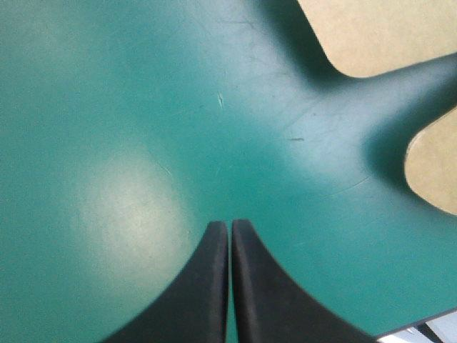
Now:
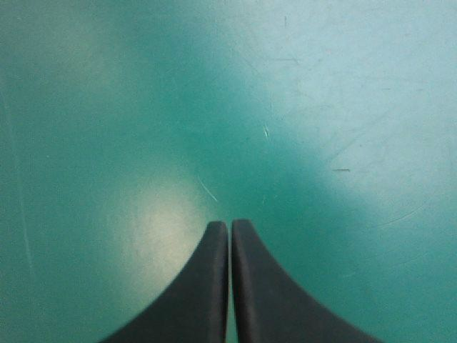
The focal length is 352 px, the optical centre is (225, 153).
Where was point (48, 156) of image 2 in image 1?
out of view
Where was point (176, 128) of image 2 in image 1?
[125, 95]
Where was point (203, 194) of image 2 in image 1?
[155, 166]
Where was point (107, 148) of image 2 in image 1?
[48, 116]
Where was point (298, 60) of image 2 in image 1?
[254, 23]
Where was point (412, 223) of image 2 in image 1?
[363, 191]
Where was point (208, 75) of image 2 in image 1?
[158, 38]
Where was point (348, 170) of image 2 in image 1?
[303, 139]
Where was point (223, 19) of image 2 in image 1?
out of view
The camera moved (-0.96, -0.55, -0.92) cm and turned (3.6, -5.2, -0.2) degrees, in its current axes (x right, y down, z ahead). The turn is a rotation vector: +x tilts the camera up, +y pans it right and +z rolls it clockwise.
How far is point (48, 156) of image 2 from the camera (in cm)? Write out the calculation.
In image 1: out of view, so can't triangulate
Depth ≈ 26.7 cm
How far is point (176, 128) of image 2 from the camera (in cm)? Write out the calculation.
In image 1: (125, 95)
Lens distortion: small
Corrected for the turn = (125, 95) rotated by (-3.6, 5.2, 0.2) degrees = (160, 118)
Shift in x = 160 - 176 = -16 px
Pixels from centre = 160 - 225 = -65 px
Depth = (focal length · move right - pixels from centre · move ahead) / shift = (352 · (-0.96) - (-65) · (-0.92)) / (-16) = (-337.92 - 59.8) / (-16) = -397.72 / (-16) = 24.9 cm
